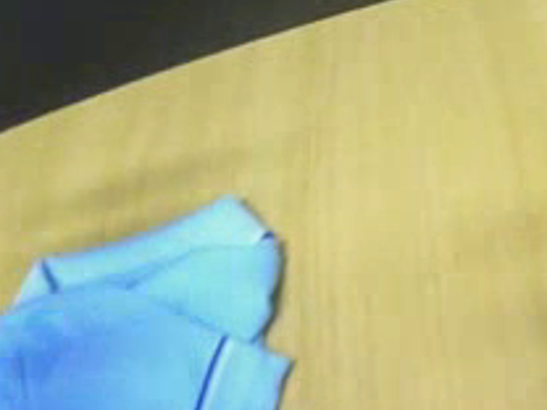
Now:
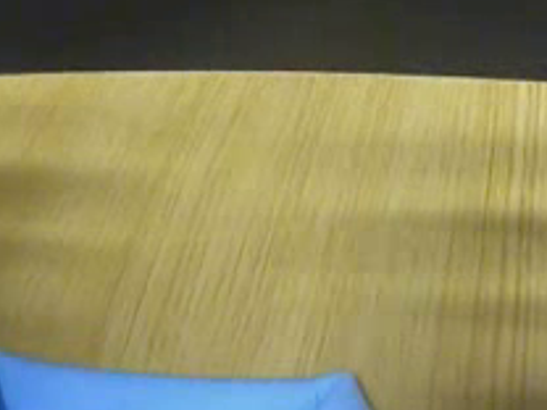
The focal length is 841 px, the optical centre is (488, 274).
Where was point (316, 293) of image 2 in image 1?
[222, 180]
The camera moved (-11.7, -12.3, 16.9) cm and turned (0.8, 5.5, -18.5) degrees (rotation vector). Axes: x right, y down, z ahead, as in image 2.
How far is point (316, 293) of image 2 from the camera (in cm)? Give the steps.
Match in image 1: (222, 180)
Lens distortion: too large to triangulate
Depth by eye ≈ 31.0 cm
